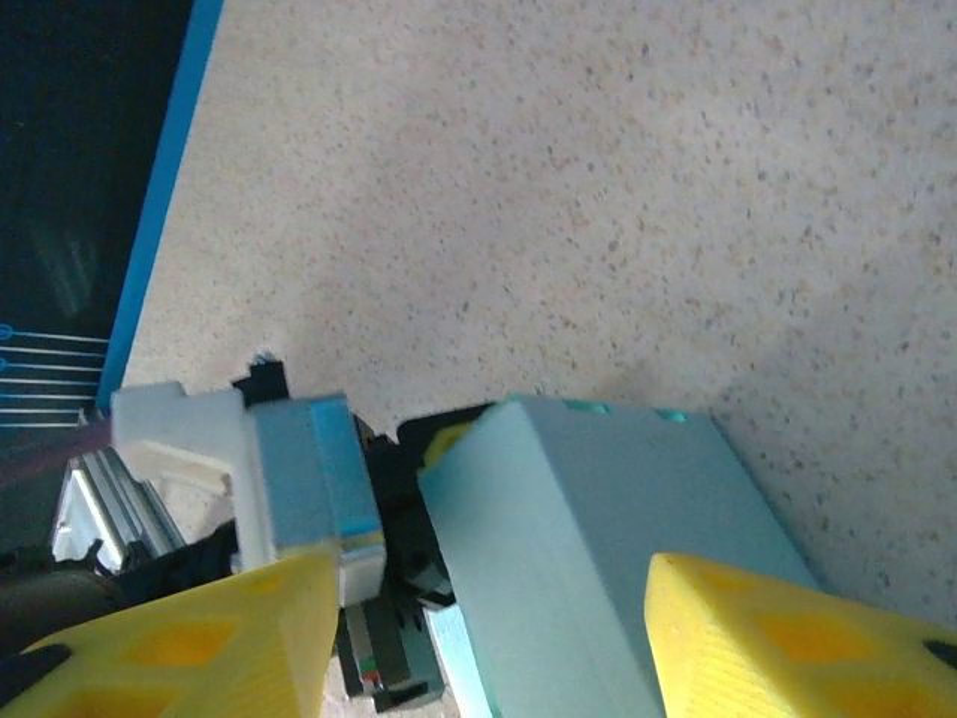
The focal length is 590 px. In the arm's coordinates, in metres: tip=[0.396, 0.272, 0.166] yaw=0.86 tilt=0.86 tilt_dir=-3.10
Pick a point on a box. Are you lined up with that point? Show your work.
Box: pixel (597, 554)
Going straight down, the gripper lands at: (670, 526)
Error right in the picture ≈ -0.005 m
Error up in the picture ≈ -0.003 m
Picture right, in the arm's axes = (cos(yaw), sin(yaw)) = (cos(0.86), sin(0.86)) = (0.652, 0.758)
Picture up, in the arm's axes = (-sin(yaw), cos(yaw)) = (-0.758, 0.652)
Move = error right × picture right + error up × picture up = -0.005 × (0.652, 0.758) + (-0.003) × (-0.758, 0.652) = (-0.001, -0.006) m
Target = tip + move = (0.396, 0.272) + (-0.001, -0.006) = (0.395, 0.266) m
Length of the move = √((-0.001)² + (-0.006)²) = 0.006 m
Lined up (within 0.02 m)? 0.006 < 0.02, so yes
